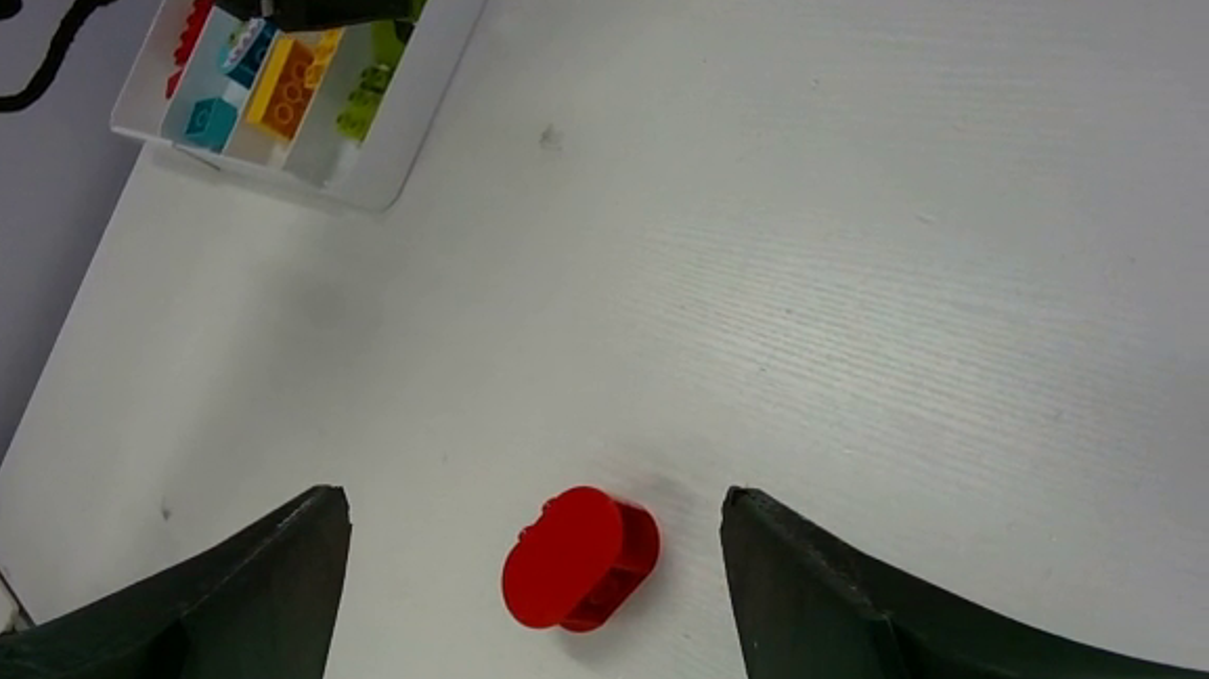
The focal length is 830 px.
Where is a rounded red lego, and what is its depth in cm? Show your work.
Position in the image: (587, 554)
Edges: (522, 622), (631, 503)
Size in the image = sqrt((631 - 522)^2 + (622 - 503)^2) = 161 px
Actual size: about 6.4 cm
Distance = focal length * actual size / size in the image = 830 * 6.4 / 161 = 33.0 cm
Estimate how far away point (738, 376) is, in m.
0.335
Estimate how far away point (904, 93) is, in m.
0.325
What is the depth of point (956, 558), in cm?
27.0
